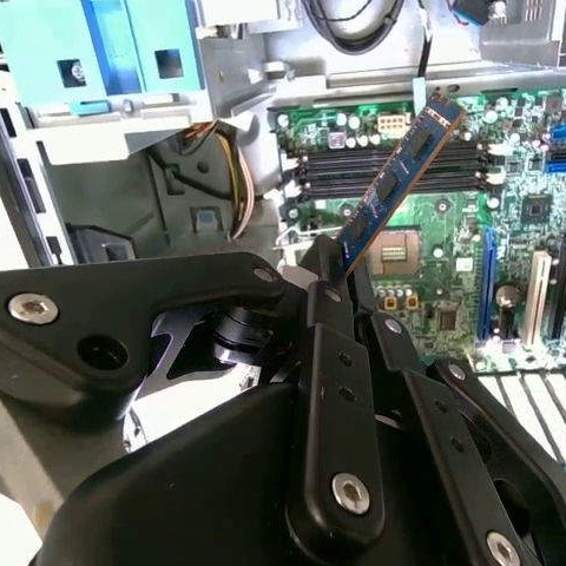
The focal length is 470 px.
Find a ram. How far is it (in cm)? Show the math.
Position in the image: (399, 188)
Edges: (342, 257), (451, 101)
Size in pixels = √((451 − 342)² + (257 − 101)²) = 190 px
Real size ≈ 5.6 cm
Depth = focal length × real size ÷ size in pixels = 470 × 5.6 ÷ 190 = 13.9 cm
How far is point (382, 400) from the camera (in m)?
0.10
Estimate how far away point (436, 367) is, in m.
0.12
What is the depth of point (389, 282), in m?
0.40
